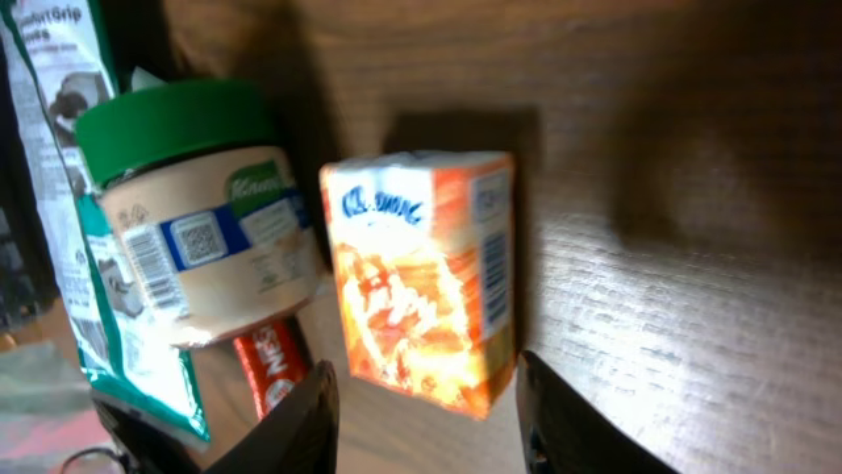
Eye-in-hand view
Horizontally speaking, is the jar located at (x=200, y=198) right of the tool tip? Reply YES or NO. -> NO.
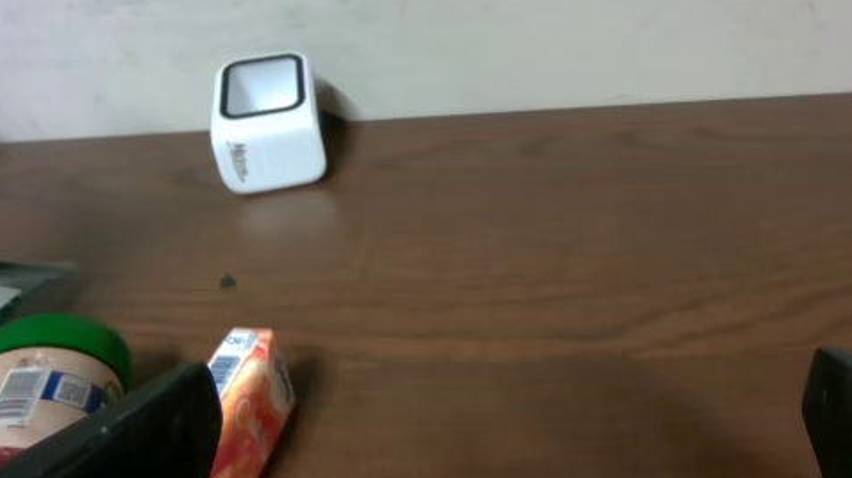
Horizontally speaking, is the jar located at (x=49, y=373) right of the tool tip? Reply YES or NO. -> NO.
